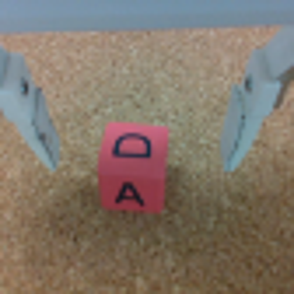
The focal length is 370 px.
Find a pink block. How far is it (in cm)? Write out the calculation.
Position in the image: (138, 169)
Edges: (129, 207), (135, 123)
Size in the image = √((135 − 129)² + (207 − 123)²) = 84 px
Real size ≈ 4.4 cm
Distance from the camera = focal length × real size / size in the image = 370 × 4.4 / 84 = 19.4 cm
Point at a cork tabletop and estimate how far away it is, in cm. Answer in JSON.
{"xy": [159, 253], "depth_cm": 19.4}
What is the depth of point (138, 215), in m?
0.21
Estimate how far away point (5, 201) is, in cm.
21.2
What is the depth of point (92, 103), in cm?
26.4
